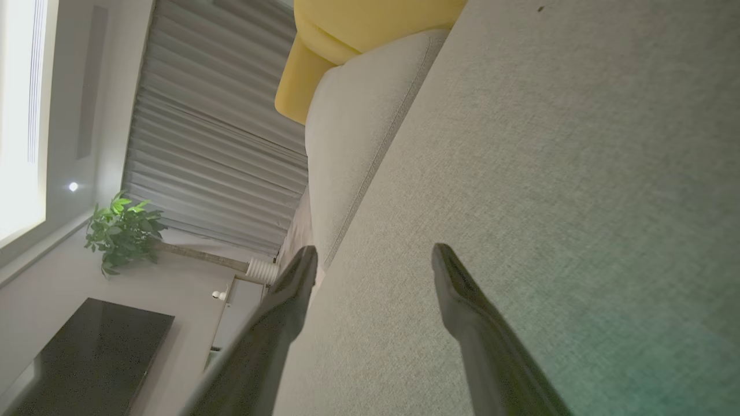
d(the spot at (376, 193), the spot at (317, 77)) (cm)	251.4
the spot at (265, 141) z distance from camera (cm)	347.9
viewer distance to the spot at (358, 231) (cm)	35.3
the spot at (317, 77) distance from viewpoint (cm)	245.6
